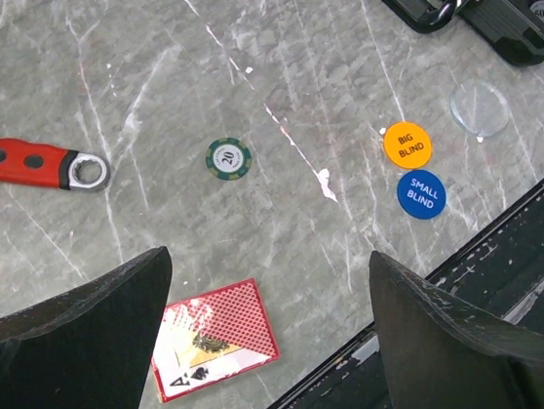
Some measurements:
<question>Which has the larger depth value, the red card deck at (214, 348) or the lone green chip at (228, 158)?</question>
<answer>The farther one is the lone green chip.</answer>
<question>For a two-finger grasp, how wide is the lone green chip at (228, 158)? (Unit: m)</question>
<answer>About 0.041 m.</answer>
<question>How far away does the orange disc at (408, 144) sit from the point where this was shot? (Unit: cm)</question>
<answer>It's 41.0 cm away.</answer>
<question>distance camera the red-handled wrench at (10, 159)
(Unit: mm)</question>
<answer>Roughly 329 mm from the viewpoint.</answer>
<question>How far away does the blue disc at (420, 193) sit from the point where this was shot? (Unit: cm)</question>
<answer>It's about 39.8 cm away.</answer>
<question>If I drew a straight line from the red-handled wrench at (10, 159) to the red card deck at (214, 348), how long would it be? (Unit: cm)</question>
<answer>My estimate is 21.9 cm.</answer>
